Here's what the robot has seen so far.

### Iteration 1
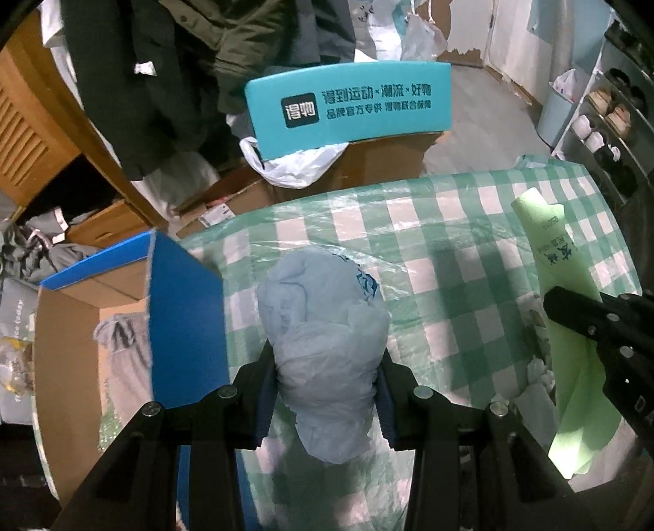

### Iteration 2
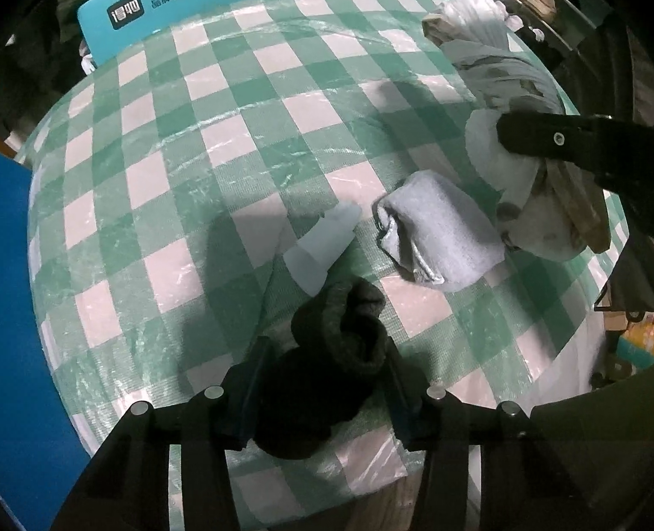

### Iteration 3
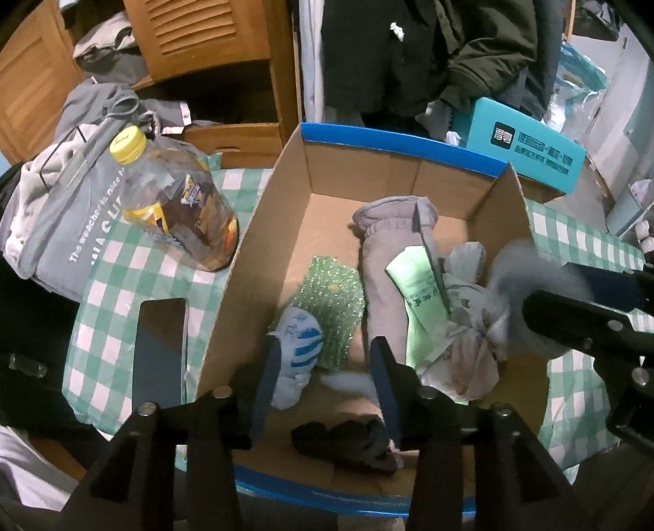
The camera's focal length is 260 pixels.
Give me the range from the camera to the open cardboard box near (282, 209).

24.4 centimetres

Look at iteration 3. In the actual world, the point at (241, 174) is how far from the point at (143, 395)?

32.5 centimetres

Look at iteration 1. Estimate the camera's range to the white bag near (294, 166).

39.6 centimetres

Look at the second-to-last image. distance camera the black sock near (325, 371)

8.8 centimetres

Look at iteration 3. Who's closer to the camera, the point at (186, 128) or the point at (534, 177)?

the point at (534, 177)

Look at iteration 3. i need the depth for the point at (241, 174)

35.2 centimetres

